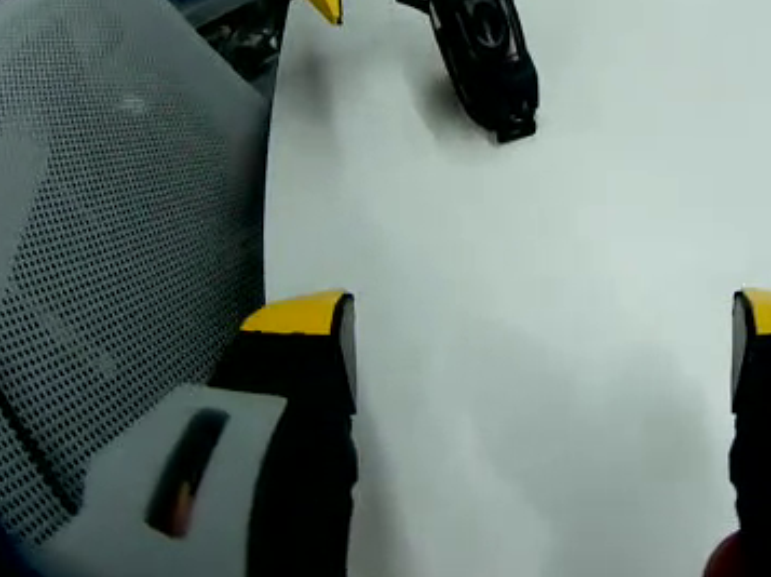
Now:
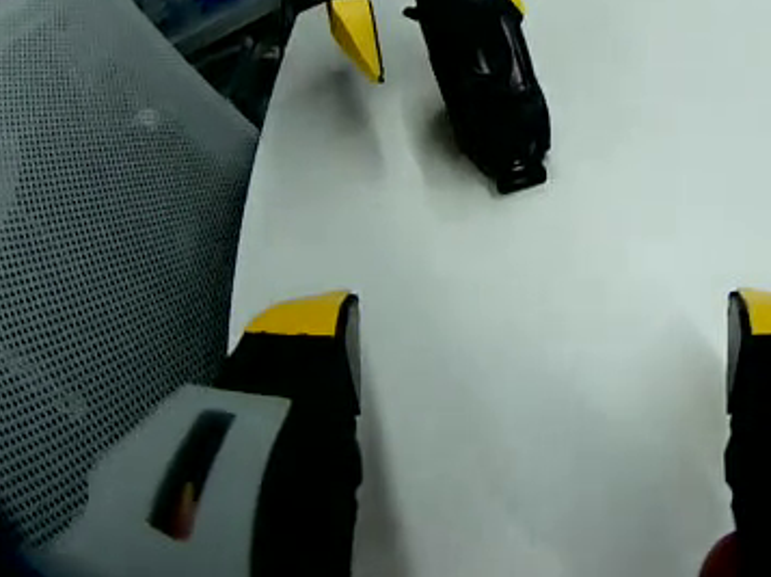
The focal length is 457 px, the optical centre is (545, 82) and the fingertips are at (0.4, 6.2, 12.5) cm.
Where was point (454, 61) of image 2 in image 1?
[460, 37]
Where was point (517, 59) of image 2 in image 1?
[513, 35]
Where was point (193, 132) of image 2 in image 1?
[209, 108]
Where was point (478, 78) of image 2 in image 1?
[483, 50]
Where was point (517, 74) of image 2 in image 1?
[513, 47]
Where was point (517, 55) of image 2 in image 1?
[513, 31]
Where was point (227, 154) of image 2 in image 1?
[242, 126]
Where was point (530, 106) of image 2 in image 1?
[522, 73]
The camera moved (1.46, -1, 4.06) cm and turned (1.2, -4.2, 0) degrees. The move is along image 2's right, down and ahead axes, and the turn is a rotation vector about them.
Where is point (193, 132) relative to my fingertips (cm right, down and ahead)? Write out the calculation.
Same point in image 1: (209, 108)
Lens distortion: too large to triangulate
Depth by eye ~ 23.4 cm
Right of the camera ~ -23.1 cm
Down from the camera ~ 3.3 cm
From the fingertips = (right, down, depth) - fingertips = (-23.1, 3.3, 23.4) - (0.4, 6.2, 12.5) = (-23.5, -2.9, 10.9) cm
Between the fingers? no
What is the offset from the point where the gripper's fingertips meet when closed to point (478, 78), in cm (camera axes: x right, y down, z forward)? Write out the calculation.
Same point in image 1: (483, 50)
Lens distortion: small
With the camera's turn undone = (483, 50) rotated by (-1.2, 4.2, 0) degrees = (517, 60)
Disparity in x = 517 - 478 = 39 px
Pixels from centre = 517 - 545 = -28 px
Depth = (focal length * move right - pixels from centre * move ahead) / disparity = (457 * 1.46 - (-28) * 4.06) / 39 = (667.22 - (-113.68)) / 39 = 780.9 / 39 = 20.0 cm
Right of the camera = (x - centre x) * depth / focal length = (478 - 545) * 20.0 / 457 = -2.9 cm
Down from the camera = (y - centre y) * depth / focal length = (78 - 82) * 20.0 / 457 = -0.2 cm
From the fingertips = (right, down, depth) - fingertips = (-2.9, -0.2, 20.0) - (0.4, 6.2, 12.5) = (-3.3, -6.4, 7.5) cm
Between the fingers? no
